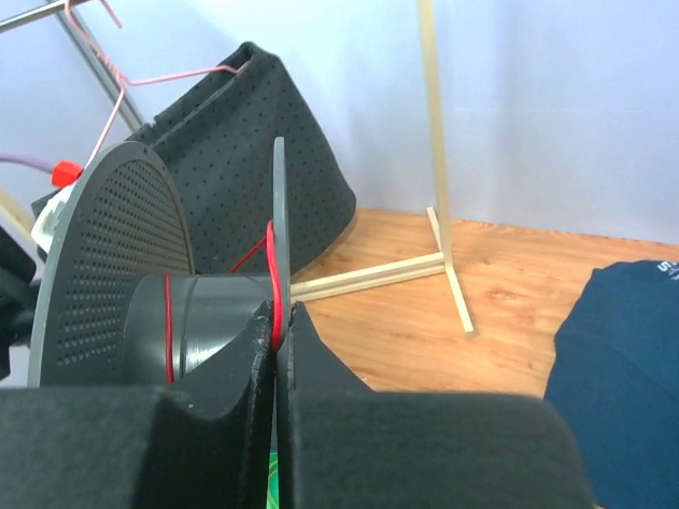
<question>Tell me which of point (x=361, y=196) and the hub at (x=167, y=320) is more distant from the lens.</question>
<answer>Point (x=361, y=196).</answer>
